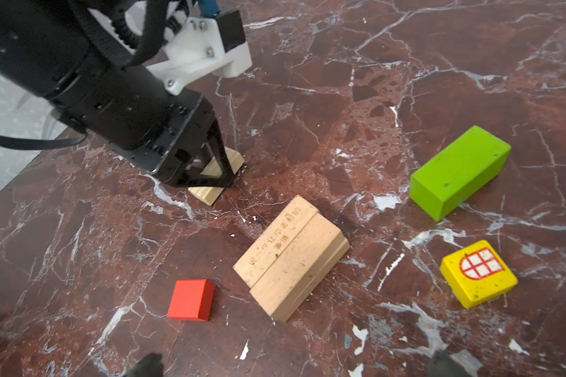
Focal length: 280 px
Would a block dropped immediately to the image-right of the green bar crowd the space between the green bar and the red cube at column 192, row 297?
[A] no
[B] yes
A
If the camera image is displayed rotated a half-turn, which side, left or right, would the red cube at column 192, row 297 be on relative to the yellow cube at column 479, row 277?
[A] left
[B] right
B
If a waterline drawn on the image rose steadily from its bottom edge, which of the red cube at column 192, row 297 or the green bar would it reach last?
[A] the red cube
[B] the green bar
B
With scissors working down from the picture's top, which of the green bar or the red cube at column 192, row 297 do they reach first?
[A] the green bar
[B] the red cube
A
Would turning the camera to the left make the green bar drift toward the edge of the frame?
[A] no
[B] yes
B
